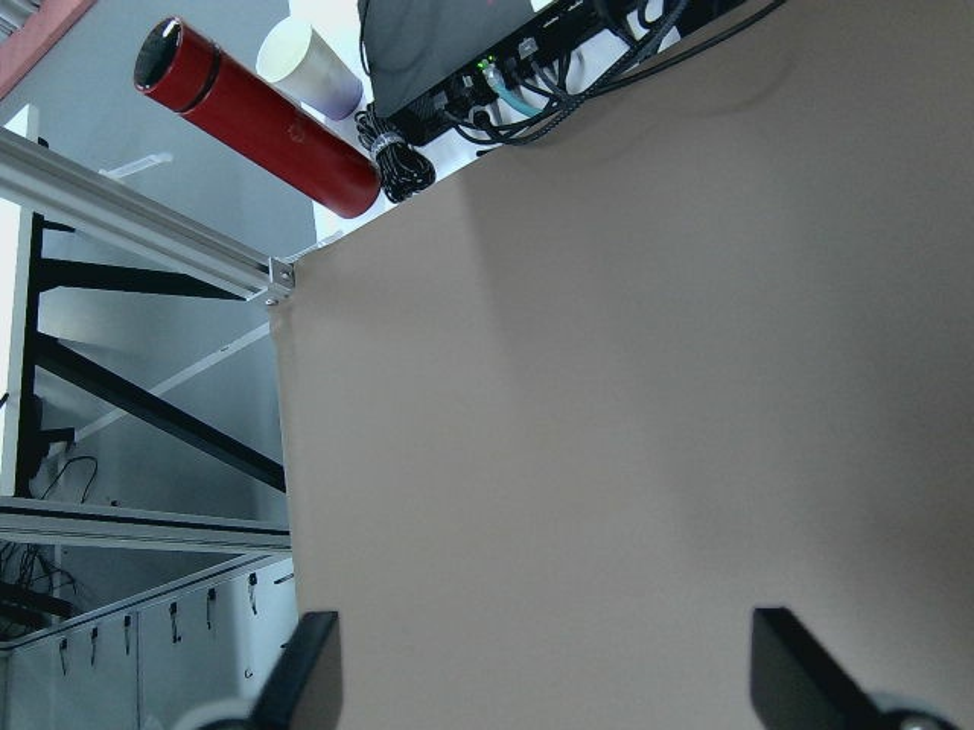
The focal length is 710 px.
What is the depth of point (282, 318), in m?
0.606
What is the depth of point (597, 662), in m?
0.408
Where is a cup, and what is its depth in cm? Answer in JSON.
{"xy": [311, 69], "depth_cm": 68.5}
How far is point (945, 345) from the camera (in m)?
0.362
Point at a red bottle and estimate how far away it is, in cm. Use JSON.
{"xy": [259, 117], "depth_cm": 58.1}
